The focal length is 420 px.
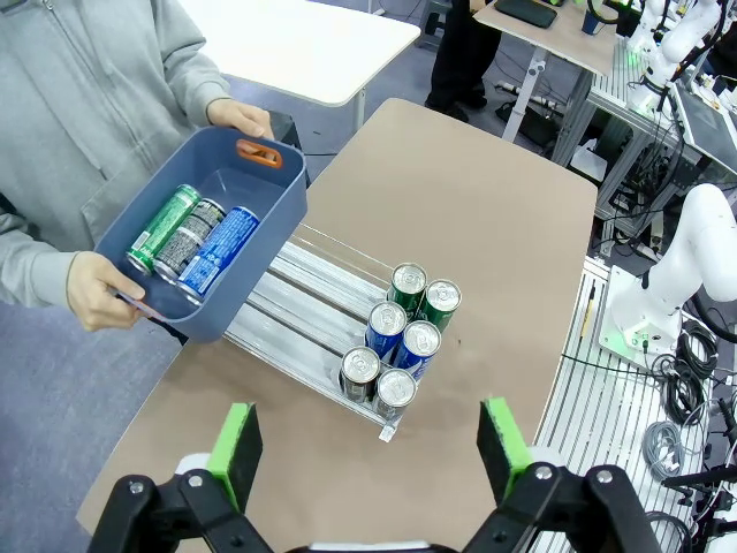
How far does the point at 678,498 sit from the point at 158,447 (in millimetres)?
1093

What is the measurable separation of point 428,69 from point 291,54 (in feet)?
6.353

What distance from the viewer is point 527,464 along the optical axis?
0.103 metres

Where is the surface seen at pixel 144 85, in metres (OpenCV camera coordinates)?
(-0.356, -0.306, 0.537)

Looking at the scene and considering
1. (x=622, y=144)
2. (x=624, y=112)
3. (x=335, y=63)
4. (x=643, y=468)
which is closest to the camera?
(x=643, y=468)

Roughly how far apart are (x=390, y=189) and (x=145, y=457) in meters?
0.699

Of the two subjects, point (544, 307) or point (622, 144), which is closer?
point (544, 307)

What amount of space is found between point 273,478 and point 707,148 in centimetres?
195.1

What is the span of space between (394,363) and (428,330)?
0.094 metres

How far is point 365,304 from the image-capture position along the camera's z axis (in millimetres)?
719

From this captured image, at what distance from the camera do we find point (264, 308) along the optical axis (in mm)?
702

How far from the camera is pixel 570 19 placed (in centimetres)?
157.1

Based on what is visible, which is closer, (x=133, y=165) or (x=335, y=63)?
(x=133, y=165)

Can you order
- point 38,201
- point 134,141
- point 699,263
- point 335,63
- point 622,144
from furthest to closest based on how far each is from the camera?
point 622,144 > point 335,63 > point 699,263 > point 134,141 > point 38,201

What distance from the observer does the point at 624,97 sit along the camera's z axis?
146.5cm

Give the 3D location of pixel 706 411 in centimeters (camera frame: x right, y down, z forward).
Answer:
(85.8, 33.7, 76.7)

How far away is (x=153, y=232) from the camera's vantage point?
50.8 cm

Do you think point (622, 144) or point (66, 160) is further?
point (622, 144)

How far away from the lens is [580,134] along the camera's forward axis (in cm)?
165.5

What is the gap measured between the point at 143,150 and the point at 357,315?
17.77 inches

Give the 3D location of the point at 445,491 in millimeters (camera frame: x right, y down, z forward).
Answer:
(116, 326, 576)

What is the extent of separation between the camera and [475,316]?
0.731 metres

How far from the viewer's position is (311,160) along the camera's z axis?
84.74 inches
